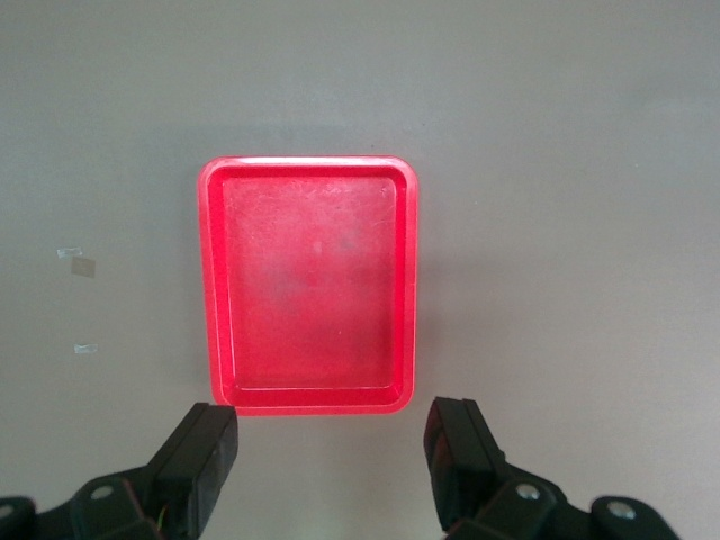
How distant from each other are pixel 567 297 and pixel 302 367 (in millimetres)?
370

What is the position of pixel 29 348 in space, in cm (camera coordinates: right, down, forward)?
(-44.7, 10.3, 57.8)

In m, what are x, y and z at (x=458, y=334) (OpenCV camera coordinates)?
(0.129, 0.085, 0.590)

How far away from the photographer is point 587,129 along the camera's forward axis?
54.2 centimetres

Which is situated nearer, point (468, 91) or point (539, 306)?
point (468, 91)

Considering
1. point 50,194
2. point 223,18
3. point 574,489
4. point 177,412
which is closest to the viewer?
point 223,18

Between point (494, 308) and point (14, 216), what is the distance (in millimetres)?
630

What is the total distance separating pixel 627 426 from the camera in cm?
62.3

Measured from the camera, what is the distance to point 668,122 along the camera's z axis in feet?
1.780

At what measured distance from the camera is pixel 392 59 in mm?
521

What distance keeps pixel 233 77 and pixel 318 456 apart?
515mm

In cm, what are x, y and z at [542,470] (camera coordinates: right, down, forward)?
(26.5, 29.3, 63.5)

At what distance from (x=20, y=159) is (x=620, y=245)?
771mm

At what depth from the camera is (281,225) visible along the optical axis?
1.821 ft

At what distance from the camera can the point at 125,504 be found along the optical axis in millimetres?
134

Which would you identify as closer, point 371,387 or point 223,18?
point 223,18

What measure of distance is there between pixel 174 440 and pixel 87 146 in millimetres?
492

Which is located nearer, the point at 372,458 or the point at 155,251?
the point at 155,251

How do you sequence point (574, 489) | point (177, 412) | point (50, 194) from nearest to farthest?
point (50, 194) → point (177, 412) → point (574, 489)

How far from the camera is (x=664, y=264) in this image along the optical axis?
0.577 metres

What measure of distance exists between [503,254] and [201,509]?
48.6 cm

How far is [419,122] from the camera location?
0.536 meters

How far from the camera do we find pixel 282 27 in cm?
51.2
